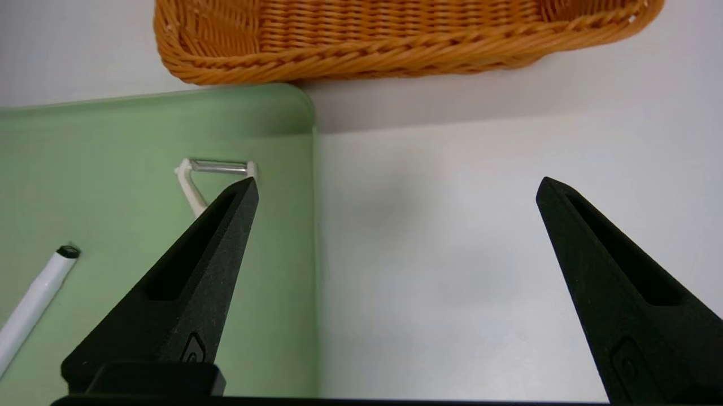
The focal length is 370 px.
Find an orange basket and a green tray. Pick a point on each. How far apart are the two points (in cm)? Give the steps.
Orange basket: at (232, 41), depth ≈ 27.7 cm
Green tray: at (91, 154), depth ≈ 31.8 cm
Offset in the image plane ≈ 16.0 cm
Depth offset = 31.8 - 27.7 = 4.1 cm
Total distance = √(offset in the image plane² + depth offset²) = √(16.0² + 4.1²) = 16.5 cm
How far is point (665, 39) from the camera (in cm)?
27.9
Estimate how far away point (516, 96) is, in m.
0.28
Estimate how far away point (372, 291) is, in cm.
27.3
